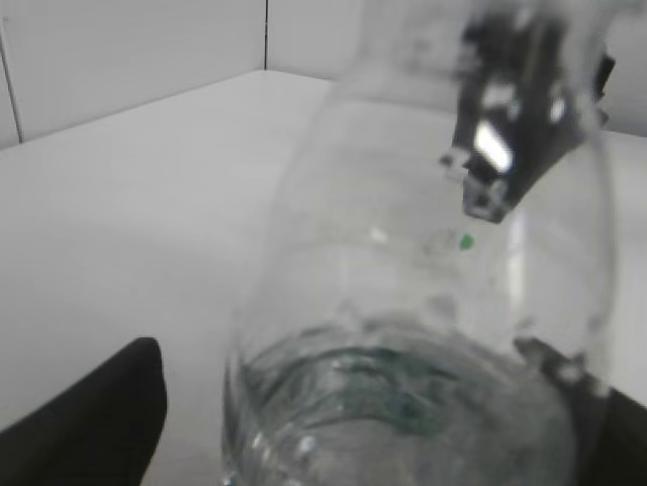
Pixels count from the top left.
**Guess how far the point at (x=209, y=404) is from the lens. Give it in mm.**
Roughly 207mm from the viewpoint.

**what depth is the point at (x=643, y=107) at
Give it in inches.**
I'd say 23.9in.

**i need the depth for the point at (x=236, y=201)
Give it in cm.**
Estimated at 37.0cm.

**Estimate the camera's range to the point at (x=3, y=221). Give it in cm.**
About 31.6cm from the camera.

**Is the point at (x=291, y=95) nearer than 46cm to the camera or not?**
no

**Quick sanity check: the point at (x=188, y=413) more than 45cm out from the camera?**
no

